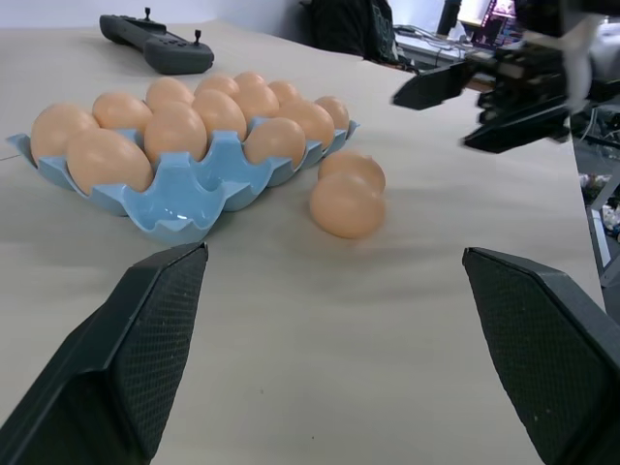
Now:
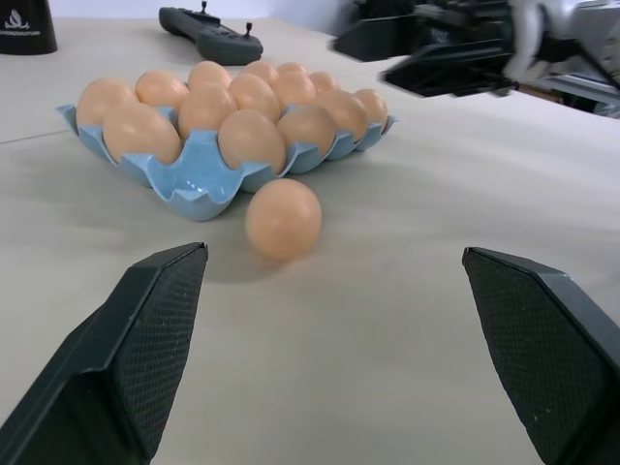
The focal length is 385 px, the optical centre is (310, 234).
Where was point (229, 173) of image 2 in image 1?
[207, 196]
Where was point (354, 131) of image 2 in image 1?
[322, 140]
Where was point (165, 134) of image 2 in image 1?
[134, 160]
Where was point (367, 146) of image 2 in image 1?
[333, 152]
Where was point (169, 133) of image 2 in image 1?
[138, 158]
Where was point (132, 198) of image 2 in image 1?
[104, 228]
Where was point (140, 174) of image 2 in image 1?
[116, 206]
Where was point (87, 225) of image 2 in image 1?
[61, 263]
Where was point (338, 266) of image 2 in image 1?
[325, 279]
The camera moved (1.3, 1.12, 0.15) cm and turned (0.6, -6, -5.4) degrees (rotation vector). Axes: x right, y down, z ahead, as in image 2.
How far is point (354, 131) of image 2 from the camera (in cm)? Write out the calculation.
In image 1: (322, 140)
Lens distortion: small
Corrected for the turn = (322, 140) rotated by (-0.6, 6, 5.4) degrees = (371, 147)
Parallax in x = 371 - 354 = 17 px
Pixels from centre = 371 - 310 = 61 px
Depth = (focal length * move right - pixels from centre * move ahead) / parallax = (385 * 1.3 - 61 * 0.15) / 17 = (500.5 - 9.15) / 17 = 491.35 / 17 = 28.9 cm
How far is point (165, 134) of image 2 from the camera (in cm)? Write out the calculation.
In image 1: (134, 160)
Lens distortion: small
Corrected for the turn = (134, 160) rotated by (-0.6, 6, 5.4) degrees = (188, 153)
Parallax in x = 188 - 165 = 23 px
Pixels from centre = 188 - 310 = -122 px
Depth = (focal length * move right - pixels from centre * move ahead) / parallax = (385 * 1.3 - (-122) * 0.15) / 23 = (500.5 - (-18.3)) / 23 = 518.8 / 23 = 22.6 cm
